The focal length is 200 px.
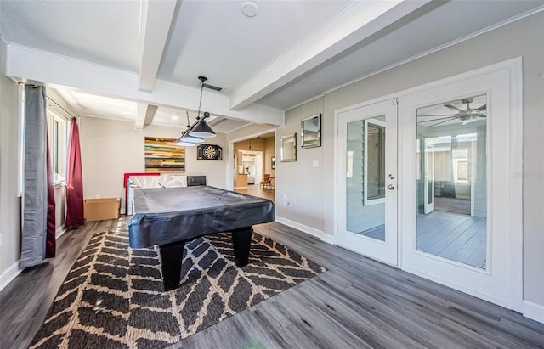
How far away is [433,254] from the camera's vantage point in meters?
2.16

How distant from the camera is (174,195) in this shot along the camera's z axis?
10.6 feet

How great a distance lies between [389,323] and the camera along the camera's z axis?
1.55m

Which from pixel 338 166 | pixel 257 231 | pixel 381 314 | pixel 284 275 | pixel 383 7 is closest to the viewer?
pixel 383 7

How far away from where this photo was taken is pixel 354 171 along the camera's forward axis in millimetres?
3012

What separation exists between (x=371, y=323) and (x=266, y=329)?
82cm

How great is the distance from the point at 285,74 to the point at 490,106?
1.96m

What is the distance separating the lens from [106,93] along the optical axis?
2570mm

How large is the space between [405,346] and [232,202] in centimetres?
195

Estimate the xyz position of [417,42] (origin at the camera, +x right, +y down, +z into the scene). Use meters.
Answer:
(1.47, -1.33, 2.01)

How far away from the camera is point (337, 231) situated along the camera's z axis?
3152 mm

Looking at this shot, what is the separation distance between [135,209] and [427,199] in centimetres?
316

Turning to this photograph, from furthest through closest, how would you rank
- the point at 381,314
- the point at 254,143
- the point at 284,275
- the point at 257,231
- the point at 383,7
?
the point at 254,143
the point at 257,231
the point at 284,275
the point at 381,314
the point at 383,7

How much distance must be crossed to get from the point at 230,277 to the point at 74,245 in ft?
8.66

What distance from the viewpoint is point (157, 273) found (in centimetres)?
224

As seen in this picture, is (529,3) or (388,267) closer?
(529,3)

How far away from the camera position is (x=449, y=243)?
6.93ft

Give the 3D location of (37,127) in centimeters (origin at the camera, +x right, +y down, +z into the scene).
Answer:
(-276, -55, 236)

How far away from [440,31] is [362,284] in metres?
2.55

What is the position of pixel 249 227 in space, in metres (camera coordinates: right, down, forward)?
(-0.27, 0.63, 2.37)

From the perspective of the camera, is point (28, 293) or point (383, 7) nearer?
point (383, 7)

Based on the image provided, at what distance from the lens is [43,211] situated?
2.44m

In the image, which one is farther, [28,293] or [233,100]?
[233,100]
